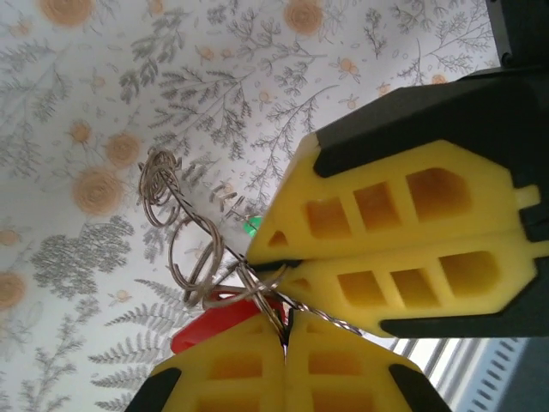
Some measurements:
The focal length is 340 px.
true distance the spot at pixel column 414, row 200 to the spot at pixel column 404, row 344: 313 millimeters
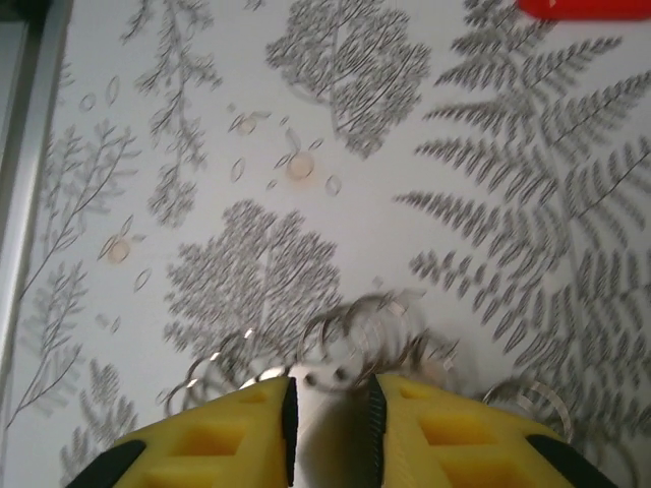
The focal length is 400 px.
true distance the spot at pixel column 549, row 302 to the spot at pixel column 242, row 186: 107 millimeters
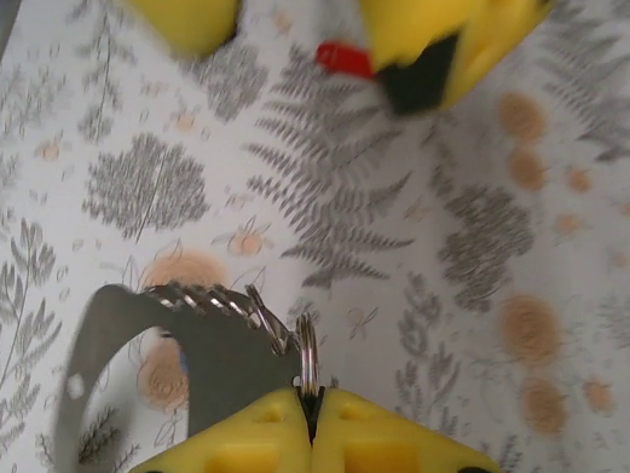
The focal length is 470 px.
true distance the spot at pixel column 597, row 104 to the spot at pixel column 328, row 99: 208 millimeters
